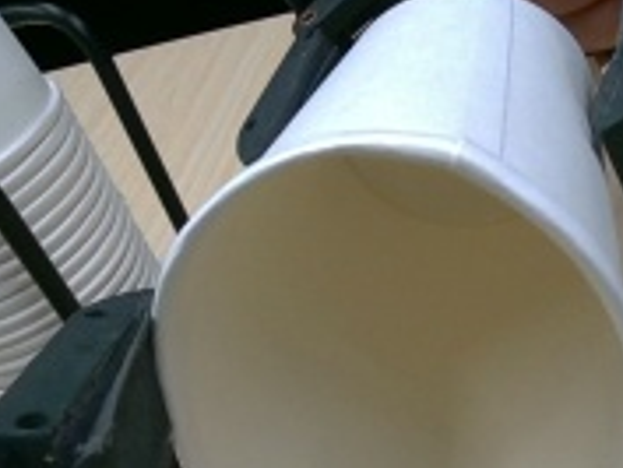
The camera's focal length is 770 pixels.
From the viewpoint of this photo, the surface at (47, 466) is 7 centimetres away.
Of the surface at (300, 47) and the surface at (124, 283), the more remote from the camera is the surface at (124, 283).
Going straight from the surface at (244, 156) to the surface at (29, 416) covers 10 centimetres.
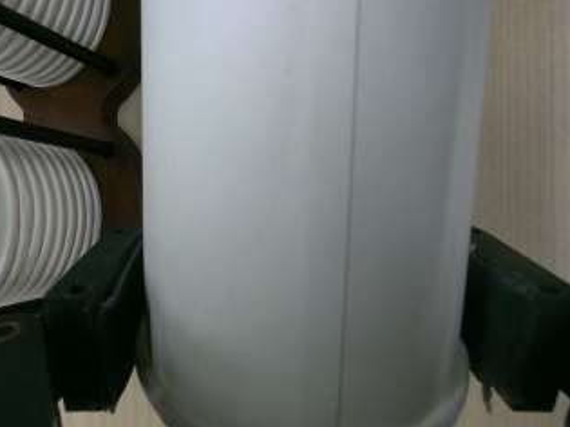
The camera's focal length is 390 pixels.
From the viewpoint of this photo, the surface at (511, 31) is 13 centimetres away.
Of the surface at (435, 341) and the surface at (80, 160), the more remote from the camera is the surface at (80, 160).
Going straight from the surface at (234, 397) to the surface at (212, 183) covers 3 centimetres.
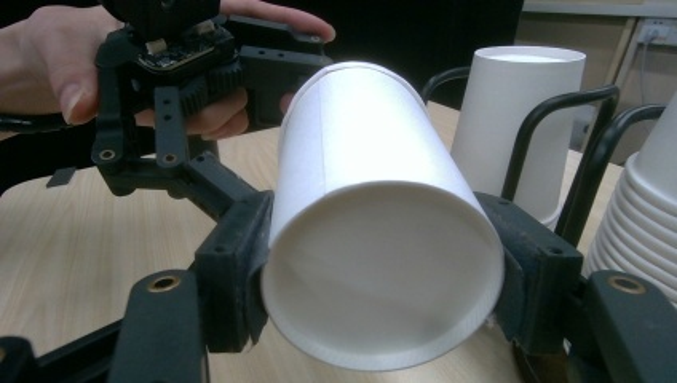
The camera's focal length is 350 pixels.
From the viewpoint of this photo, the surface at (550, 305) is 7 centimetres away.
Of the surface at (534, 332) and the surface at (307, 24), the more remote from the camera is the surface at (307, 24).
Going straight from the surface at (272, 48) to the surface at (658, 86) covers 147 centimetres.
